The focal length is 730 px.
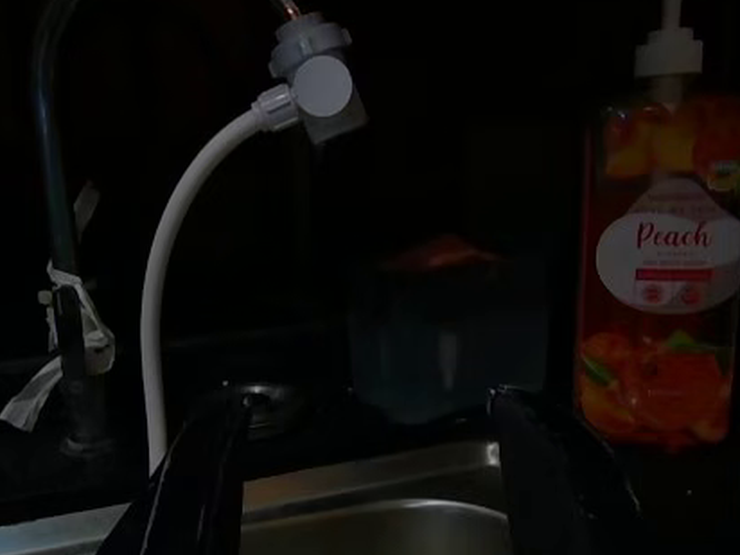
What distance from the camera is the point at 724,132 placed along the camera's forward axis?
425 mm

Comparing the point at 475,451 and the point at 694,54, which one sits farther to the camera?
the point at 475,451

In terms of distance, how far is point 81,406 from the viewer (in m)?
0.441

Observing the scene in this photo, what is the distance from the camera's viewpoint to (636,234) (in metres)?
0.442

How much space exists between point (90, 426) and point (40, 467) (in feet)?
0.146

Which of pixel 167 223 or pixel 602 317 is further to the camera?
pixel 602 317

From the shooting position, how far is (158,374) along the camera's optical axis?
0.426m

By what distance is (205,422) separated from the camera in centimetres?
9.4

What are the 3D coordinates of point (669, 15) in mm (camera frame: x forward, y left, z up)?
(436, -171, 150)

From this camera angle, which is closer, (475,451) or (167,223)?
(167,223)

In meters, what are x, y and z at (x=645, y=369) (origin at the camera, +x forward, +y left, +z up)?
(0.457, -0.168, -0.057)

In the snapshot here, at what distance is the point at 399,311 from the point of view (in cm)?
50.3

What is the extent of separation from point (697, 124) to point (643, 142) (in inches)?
1.15

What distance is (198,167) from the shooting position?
0.368 meters

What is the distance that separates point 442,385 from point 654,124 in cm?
21.8

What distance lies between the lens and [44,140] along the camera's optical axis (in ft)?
1.369

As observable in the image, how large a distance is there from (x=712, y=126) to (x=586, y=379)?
16.7 cm

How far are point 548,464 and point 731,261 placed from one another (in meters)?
0.402

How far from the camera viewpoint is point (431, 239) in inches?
23.18

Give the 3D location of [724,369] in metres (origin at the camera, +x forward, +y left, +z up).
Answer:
(0.456, -0.215, -0.056)

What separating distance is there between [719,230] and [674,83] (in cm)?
8.8
